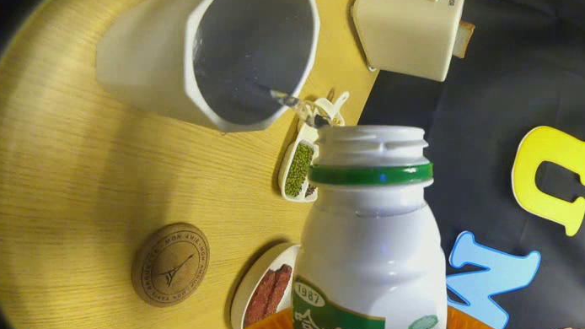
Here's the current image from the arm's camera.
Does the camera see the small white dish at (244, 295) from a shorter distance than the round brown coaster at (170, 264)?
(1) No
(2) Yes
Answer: 1
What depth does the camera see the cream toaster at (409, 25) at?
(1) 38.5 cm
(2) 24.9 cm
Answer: 1
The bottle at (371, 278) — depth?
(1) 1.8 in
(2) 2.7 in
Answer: 2
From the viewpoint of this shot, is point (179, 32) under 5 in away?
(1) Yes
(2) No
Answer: 1
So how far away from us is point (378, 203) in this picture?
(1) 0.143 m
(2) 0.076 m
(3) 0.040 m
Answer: 2
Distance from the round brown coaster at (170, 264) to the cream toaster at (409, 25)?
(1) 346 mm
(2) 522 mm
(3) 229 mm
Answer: 2
